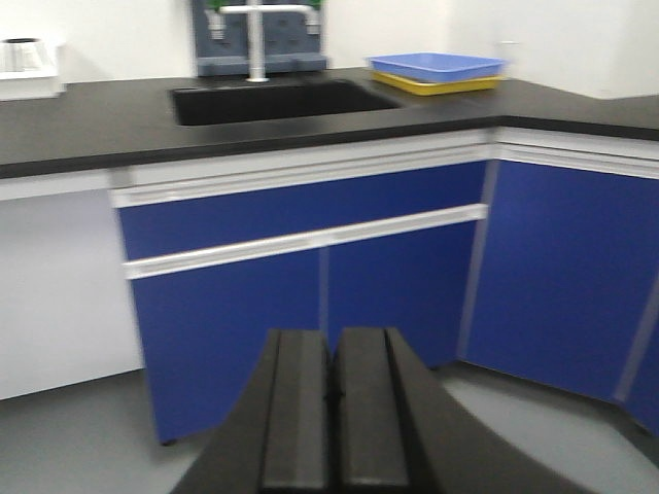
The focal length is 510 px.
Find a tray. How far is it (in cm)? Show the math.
Location: (406, 67)
Edge pixels: (372, 67), (501, 67)
Size in the image = 501 - 372 = 129 px
Actual size ~ 33.8 cm
Depth = focal length * actual size / size in the image = 510 * 33.8 / 129 = 133.6 cm
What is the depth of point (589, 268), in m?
1.169
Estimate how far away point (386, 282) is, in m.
1.194
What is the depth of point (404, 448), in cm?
8.1
